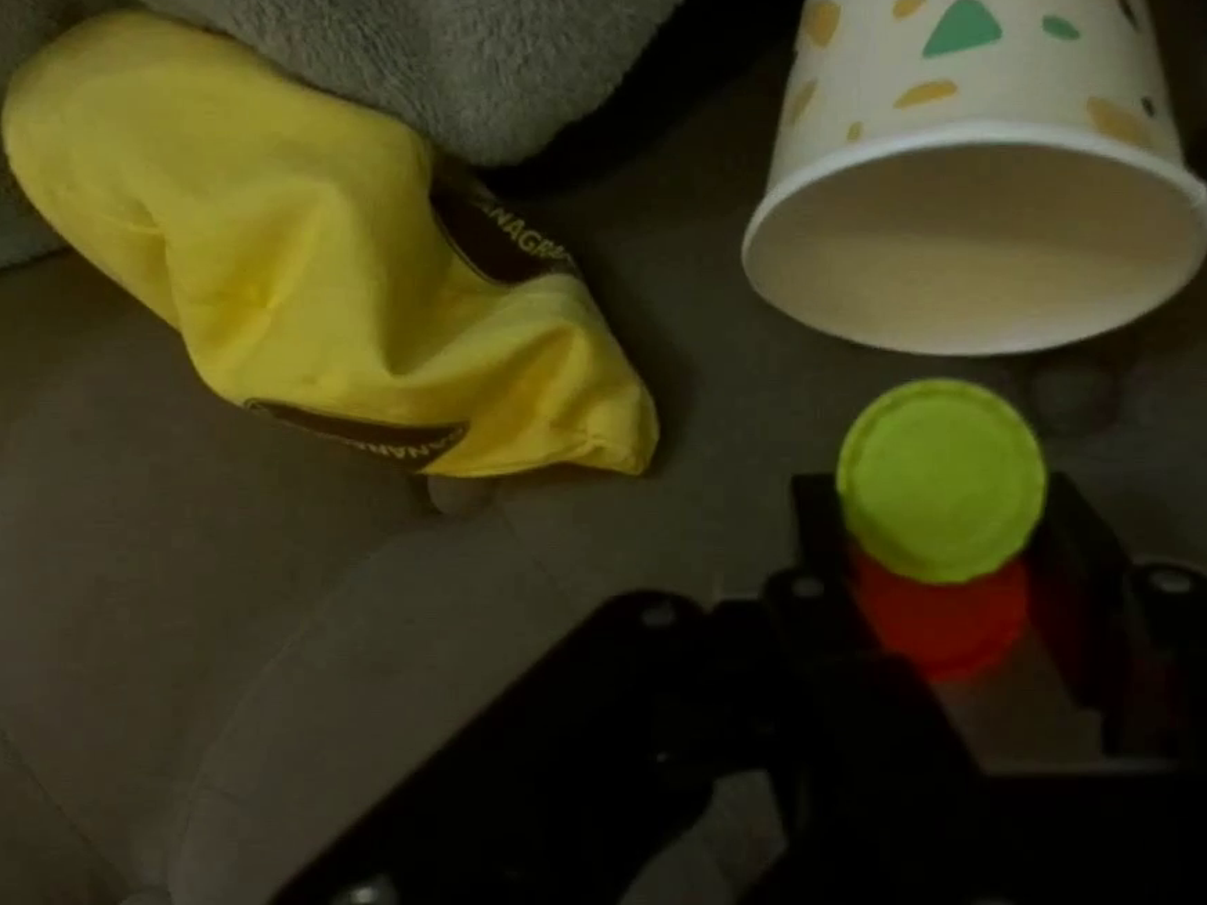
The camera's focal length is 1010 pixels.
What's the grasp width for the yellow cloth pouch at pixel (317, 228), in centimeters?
About 7.1 cm.
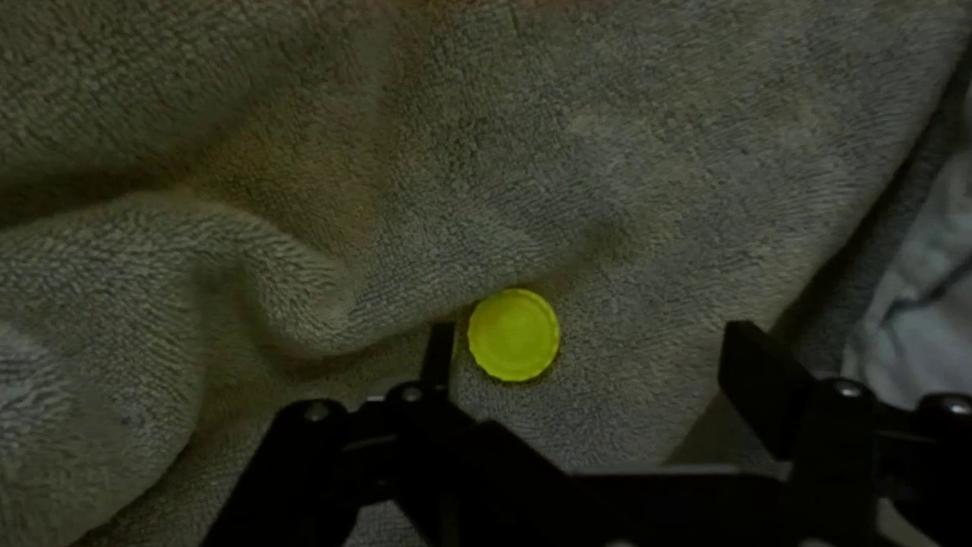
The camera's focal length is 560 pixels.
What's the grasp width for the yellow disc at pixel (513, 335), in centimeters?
About 3.1 cm.
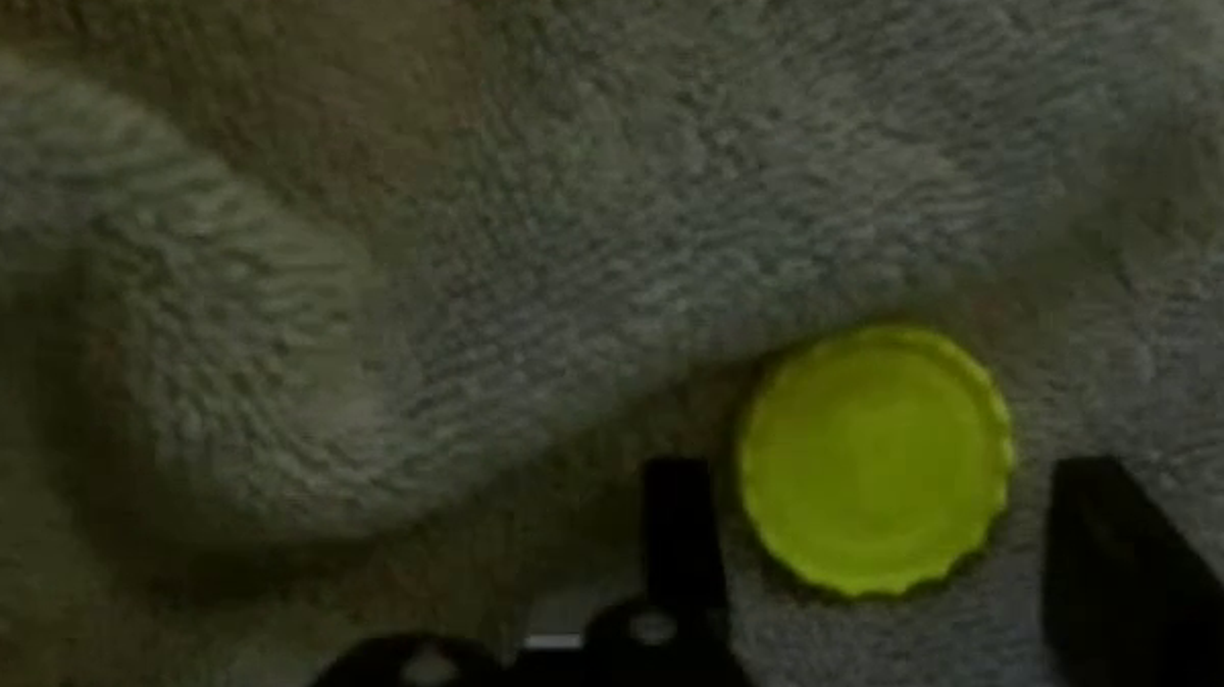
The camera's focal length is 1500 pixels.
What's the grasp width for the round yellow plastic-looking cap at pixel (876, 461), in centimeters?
About 3.1 cm.
